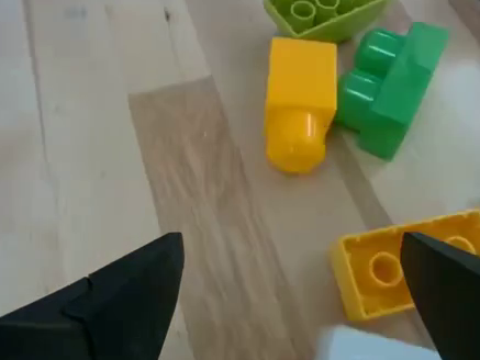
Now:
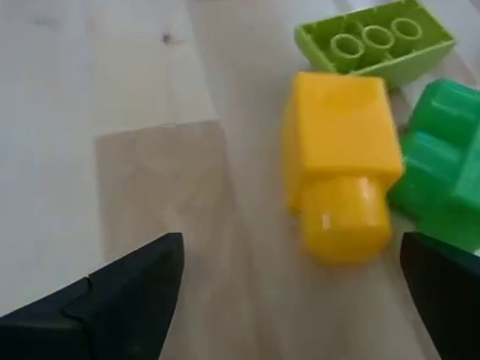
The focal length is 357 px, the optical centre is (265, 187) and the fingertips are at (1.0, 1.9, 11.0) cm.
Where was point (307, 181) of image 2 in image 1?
[270, 115]
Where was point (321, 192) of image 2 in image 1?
[278, 123]
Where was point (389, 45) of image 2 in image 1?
[336, 5]
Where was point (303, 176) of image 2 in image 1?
[268, 112]
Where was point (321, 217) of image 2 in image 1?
[280, 140]
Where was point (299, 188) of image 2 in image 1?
[266, 121]
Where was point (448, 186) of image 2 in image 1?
[369, 105]
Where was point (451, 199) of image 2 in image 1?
[372, 113]
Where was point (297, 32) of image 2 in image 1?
[265, 3]
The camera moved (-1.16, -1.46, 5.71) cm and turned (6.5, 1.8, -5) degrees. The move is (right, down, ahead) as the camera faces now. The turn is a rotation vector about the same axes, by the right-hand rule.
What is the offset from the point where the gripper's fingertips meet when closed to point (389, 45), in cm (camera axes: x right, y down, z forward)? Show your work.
Match in image 1: (336, 5)
Lens distortion: small
Without the rotation = (336, 5) rotated by (-6.5, -1.8, 5) degrees = (334, 60)
Shift in x = 334 − 389 = -55 px
Pixels from centre = 334 − 265 = 69 px
Depth = (focal length × move right − pixels from centre × move ahead) / shift = (357 × (-1.16) − 69 × 5.71) / (-55) = (-414.12 − 393.99) / (-55) = -808.11 / (-55) = 14.7 cm
Right of the camera = (x − centre x) × depth / focal length = (389 − 265) × 14.7 / 357 = 5.1 cm
Down from the camera = (y − centre y) × depth / focal length = (45 − 187) × 14.7 / 357 = -5.8 cm
Offset = (right, down, depth) − fingertips = (5.1, -5.8, 14.7) − (1.0, 1.9, 11.0) = (4.1, -7.7, 3.7) cm
If I closed now, would that point be between the fingertips? no
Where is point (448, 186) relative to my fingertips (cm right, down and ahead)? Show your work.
Match in image 1: (369, 105)
Lens distortion: small
Without the rotation = (369, 105) rotated by (-6.5, -1.8, 5) degrees = (360, 156)
Shift in x = 360 − 448 = -88 px
Pixels from centre = 360 − 265 = 95 px
Depth = (focal length × move right − pixels from centre × move ahead) / shift = (357 × (-1.16) − 95 × 5.71) / (-88) = (-414.12 − 542.45) / (-88) = -956.57 / (-88) = 10.9 cm
Right of the camera = (x − centre x) × depth / focal length = (448 − 265) × 10.9 / 357 = 5.6 cm
Down from the camera = (y − centre y) × depth / focal length = (186 − 187) × 10.9 / 357 = 0.0 cm
Offset = (right, down, depth) − fingertips = (5.6, 0.0, 10.9) − (1.0, 1.9, 11.0) = (4.6, -1.9, -0.1) cm
If I closed now, would that point be between the fingertips? no
